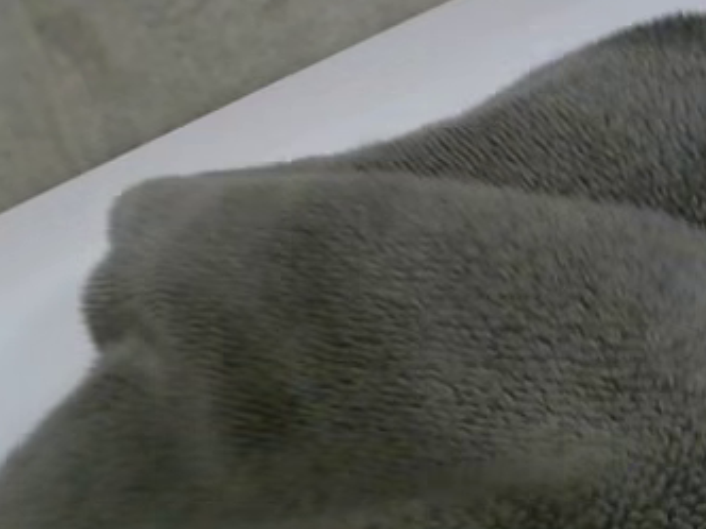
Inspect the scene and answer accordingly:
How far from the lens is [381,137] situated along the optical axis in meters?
0.572

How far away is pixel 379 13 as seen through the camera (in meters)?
0.756

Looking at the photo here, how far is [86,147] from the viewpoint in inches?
25.25

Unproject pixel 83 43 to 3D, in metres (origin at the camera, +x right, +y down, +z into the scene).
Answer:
(-0.207, -0.170, 0.619)

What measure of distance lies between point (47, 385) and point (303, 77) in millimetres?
384

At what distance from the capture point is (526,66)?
25.07 inches

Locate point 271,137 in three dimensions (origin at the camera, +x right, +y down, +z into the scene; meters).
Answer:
(-0.060, -0.094, 0.605)

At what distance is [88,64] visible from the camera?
2.052 feet

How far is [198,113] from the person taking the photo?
685 millimetres

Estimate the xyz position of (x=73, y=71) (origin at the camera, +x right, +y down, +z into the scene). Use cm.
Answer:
(-21.6, -14.9, 62.1)

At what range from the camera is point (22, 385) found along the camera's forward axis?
403 mm

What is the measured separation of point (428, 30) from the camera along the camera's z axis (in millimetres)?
732

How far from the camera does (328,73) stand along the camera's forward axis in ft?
2.275
